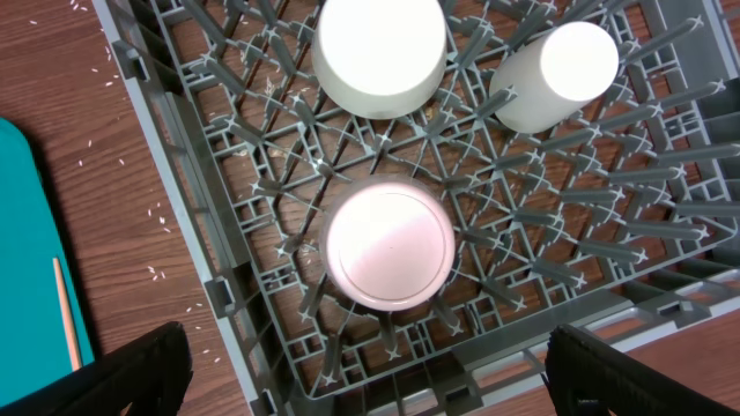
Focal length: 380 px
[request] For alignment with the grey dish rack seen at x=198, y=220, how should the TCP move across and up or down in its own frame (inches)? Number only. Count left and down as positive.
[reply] (5.4, 2.5)
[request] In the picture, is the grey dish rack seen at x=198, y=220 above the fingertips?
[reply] yes
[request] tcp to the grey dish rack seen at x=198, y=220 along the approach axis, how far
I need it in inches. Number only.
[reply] 7.7
